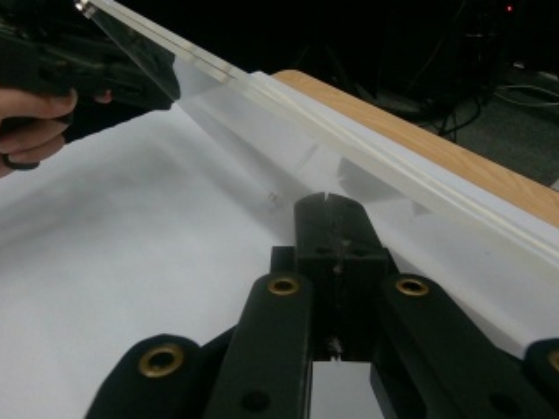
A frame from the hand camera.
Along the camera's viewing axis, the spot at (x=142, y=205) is 0.378 m out.
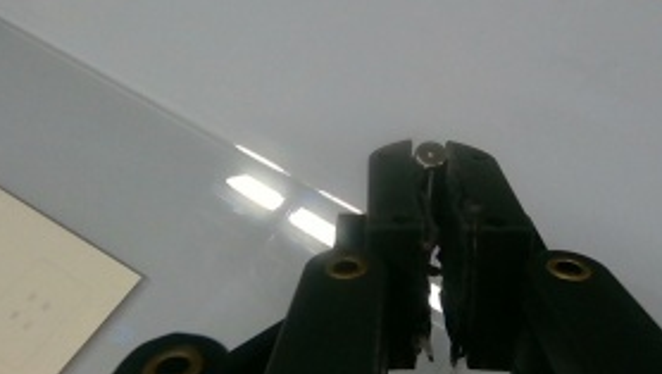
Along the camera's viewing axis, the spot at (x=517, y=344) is 0.076 m out.
